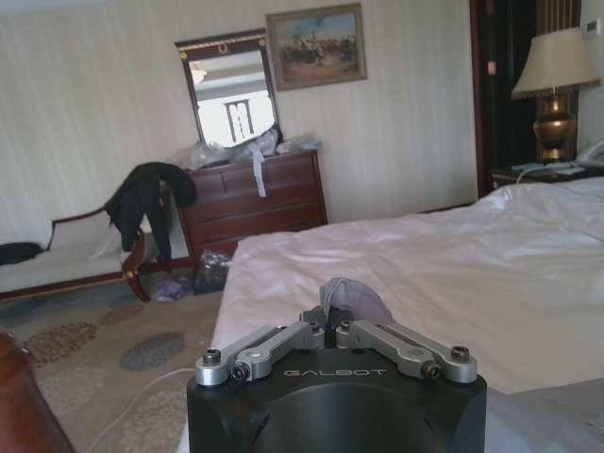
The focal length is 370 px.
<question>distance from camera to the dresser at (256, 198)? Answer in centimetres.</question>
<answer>About 297.3 centimetres.</answer>
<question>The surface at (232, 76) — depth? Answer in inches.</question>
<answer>The surface at (232, 76) sits about 123.9 inches away.</answer>
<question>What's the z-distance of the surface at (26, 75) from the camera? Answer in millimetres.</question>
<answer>The surface at (26, 75) sits about 3044 millimetres away.</answer>
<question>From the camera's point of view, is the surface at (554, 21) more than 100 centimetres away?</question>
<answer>yes</answer>
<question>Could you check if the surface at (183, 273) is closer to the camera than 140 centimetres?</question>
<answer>no</answer>
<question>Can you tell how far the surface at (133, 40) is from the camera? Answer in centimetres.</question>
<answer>Around 305.5 centimetres.</answer>
